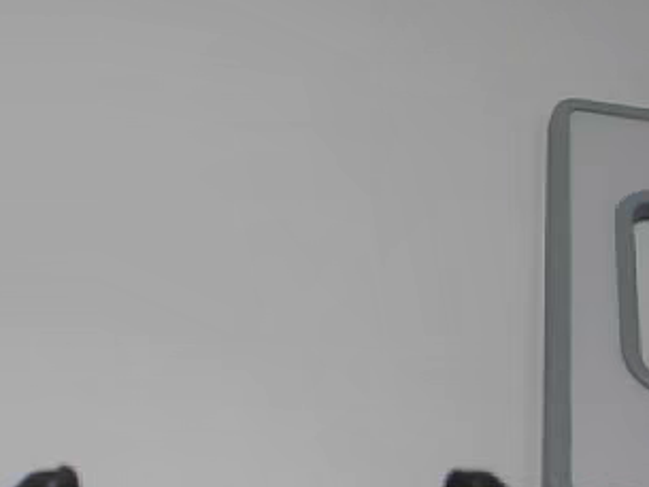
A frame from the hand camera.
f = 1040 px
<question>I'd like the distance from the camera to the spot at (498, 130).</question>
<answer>approximately 52.5cm</answer>
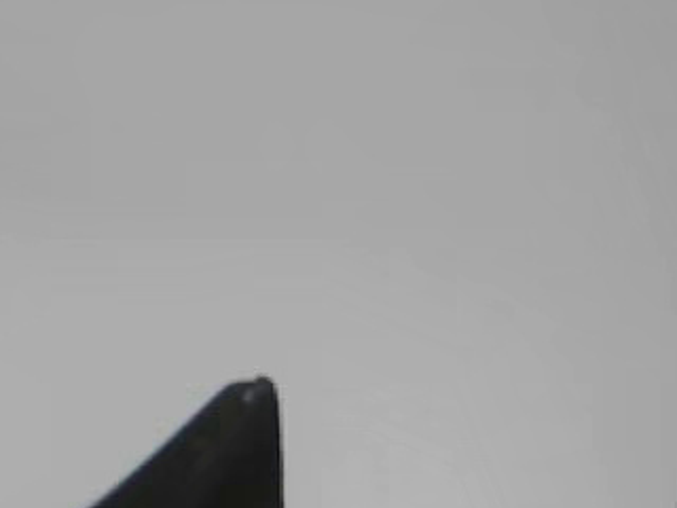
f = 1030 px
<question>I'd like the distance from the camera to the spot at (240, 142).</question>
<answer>approximately 47.1cm</answer>
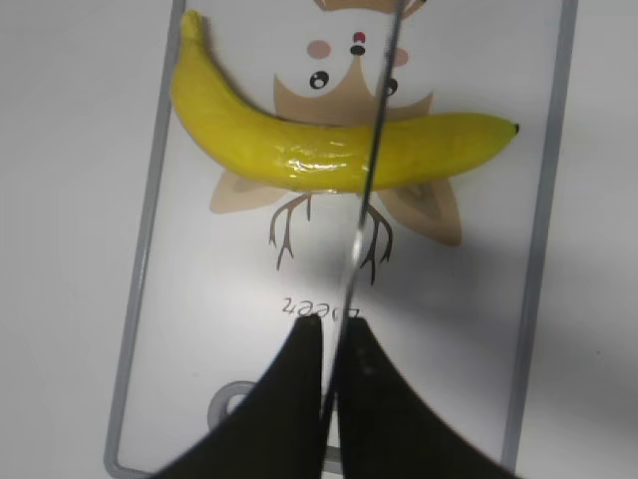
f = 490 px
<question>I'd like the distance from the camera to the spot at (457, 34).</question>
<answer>approximately 26.6cm</answer>
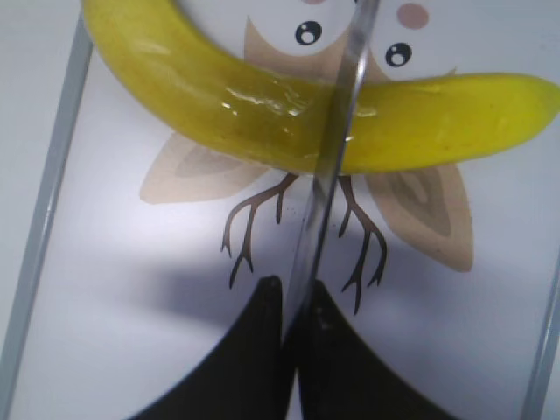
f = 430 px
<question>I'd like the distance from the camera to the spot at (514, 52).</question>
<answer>approximately 17.7cm</answer>
